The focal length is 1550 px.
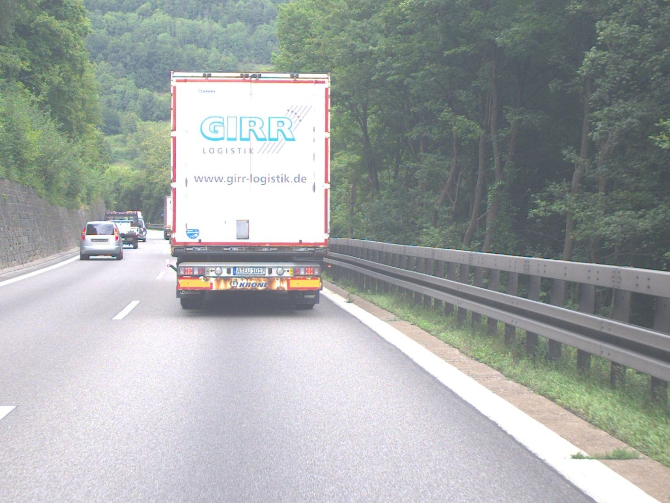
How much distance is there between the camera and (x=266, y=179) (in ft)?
79.3

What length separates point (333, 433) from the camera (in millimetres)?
11668

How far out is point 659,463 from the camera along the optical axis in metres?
10.1

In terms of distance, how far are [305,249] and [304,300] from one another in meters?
2.03

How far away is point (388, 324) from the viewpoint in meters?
24.6

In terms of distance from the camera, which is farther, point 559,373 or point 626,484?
point 559,373

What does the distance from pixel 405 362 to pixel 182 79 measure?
8.02 meters

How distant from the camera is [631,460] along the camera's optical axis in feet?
33.2

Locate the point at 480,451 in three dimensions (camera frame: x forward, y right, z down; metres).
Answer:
(10.72, 1.00, 1.37)

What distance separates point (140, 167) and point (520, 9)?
1631 centimetres

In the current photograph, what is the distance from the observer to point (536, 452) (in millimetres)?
10722

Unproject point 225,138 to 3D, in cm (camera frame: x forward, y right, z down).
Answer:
(2416, -170, -174)

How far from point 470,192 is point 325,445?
131 ft

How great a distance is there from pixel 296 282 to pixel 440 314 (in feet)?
10.4

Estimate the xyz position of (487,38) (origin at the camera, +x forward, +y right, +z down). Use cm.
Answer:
(4473, 439, -608)

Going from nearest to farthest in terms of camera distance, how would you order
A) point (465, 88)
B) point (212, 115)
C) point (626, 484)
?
point (626, 484), point (212, 115), point (465, 88)

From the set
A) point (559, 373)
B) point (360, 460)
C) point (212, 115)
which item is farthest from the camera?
point (212, 115)

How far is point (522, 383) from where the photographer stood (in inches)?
603

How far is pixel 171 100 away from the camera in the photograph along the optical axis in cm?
2408

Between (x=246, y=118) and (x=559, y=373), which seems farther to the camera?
(x=246, y=118)

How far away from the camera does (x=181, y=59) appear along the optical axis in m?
24.1

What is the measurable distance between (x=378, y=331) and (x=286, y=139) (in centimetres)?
348

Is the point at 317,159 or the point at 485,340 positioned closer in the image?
the point at 485,340
